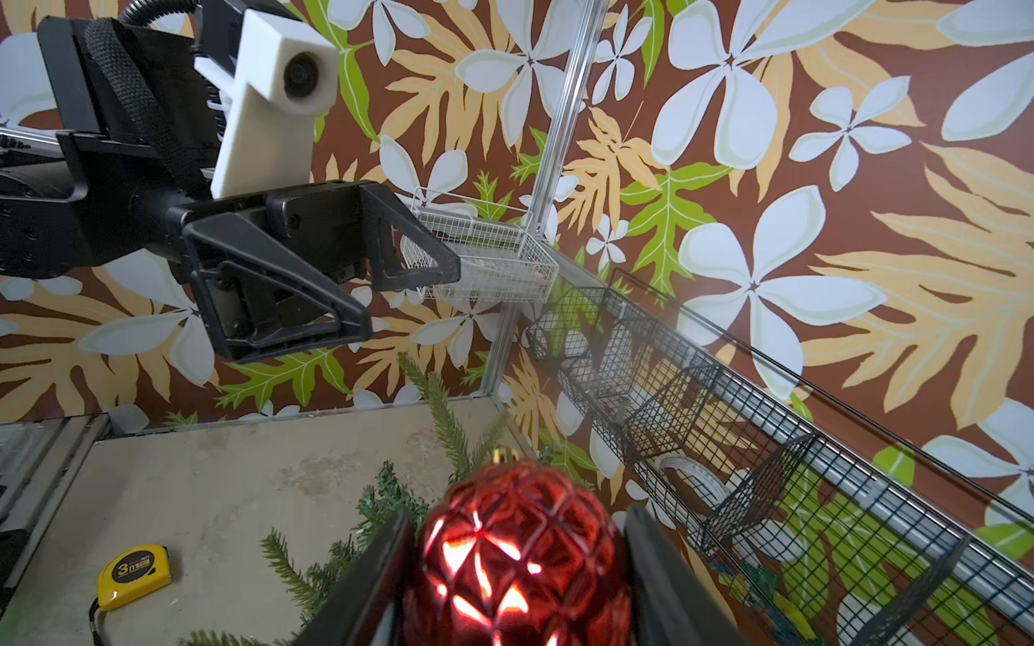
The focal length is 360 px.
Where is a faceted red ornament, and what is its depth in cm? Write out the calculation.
Location: (518, 577)
Endpoints: (420, 553), (625, 553)
Size in the image = 625 - 420 = 205 px
Real size: about 4.3 cm
Distance from the camera = focal length * real size / size in the image = 360 * 4.3 / 205 = 7.6 cm
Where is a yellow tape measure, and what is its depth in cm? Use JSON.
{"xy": [134, 575], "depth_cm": 42.3}
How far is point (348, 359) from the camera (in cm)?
77.5
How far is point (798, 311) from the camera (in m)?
0.404
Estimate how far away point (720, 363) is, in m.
0.446
